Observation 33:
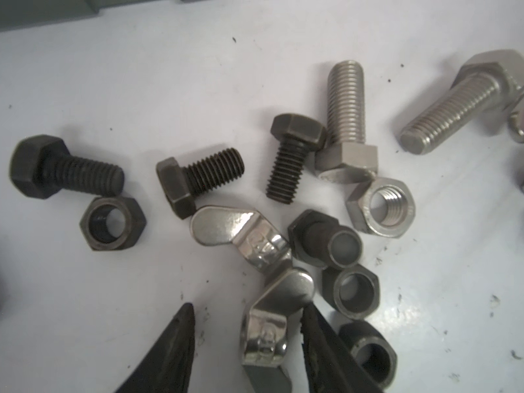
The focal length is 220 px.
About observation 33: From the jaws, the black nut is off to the left as seen in the photo.
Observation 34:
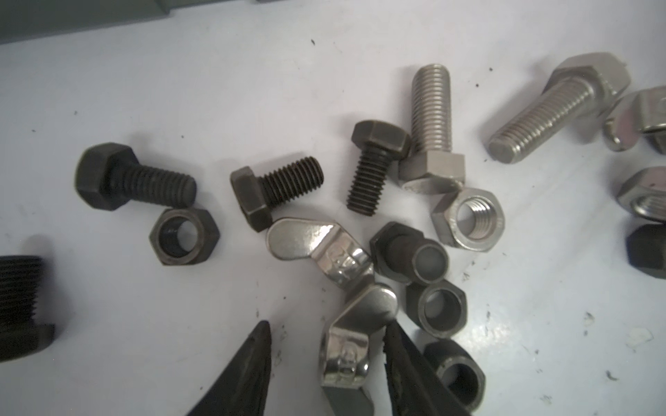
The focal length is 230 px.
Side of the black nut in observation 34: left.
